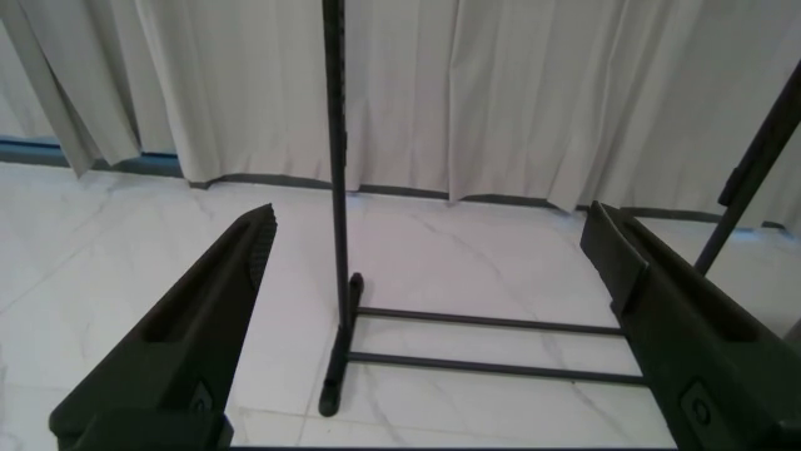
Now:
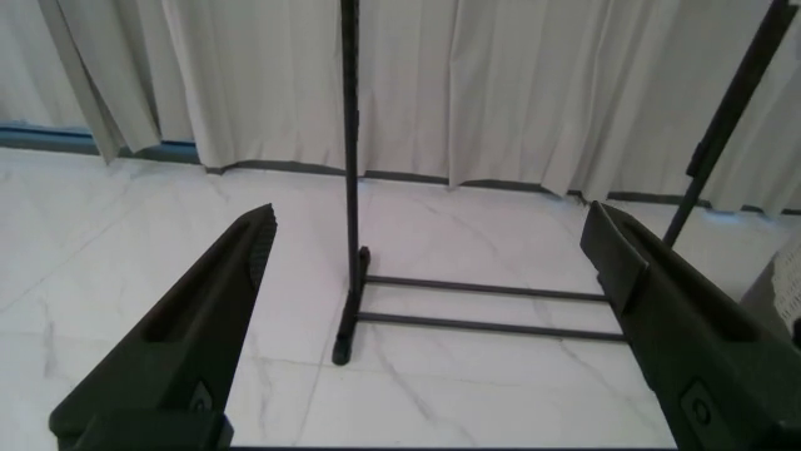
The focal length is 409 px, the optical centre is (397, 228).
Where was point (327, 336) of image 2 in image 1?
[314, 381]
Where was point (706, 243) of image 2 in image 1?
[726, 265]
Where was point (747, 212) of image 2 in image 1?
[768, 228]
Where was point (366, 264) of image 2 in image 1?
[358, 294]
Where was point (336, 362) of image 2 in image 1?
[323, 413]
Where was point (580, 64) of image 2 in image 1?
[590, 71]
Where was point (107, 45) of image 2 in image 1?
[78, 51]
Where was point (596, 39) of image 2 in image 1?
[608, 45]
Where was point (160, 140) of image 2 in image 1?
[140, 152]
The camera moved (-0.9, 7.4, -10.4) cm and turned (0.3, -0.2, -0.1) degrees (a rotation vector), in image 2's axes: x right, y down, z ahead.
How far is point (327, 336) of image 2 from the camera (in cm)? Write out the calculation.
Same point in image 1: (314, 381)
Lens distortion: small
With the camera's turn undone = (314, 381) rotated by (-0.3, 0.2, 0.1) degrees = (315, 383)
Disparity in y = 383 − 336 = 47 px
Pixels from centre = 383 − 228 = 155 px
Depth = (focal length × move down − pixels from centre × move ahead) / disparity = (409 × 7.4 − 155 × (-10.4)) / 47 = (3026.6 − (-1612)) / 47 = 4638.6 / 47 = 98.7 cm
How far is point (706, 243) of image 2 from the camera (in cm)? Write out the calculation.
Same point in image 1: (726, 265)
Lens distortion: small
With the camera's turn undone = (726, 265) rotated by (-0.3, 0.2, 0.1) degrees = (728, 268)
Disparity in y = 268 − 243 = 25 px
Pixels from centre = 268 − 228 = 40 px
Depth = (focal length × move down − pixels from centre × move ahead) / disparity = (409 × 7.4 − 40 × (-10.4)) / 25 = (3026.6 − (-416)) / 25 = 3442.6 / 25 = 137.7 cm
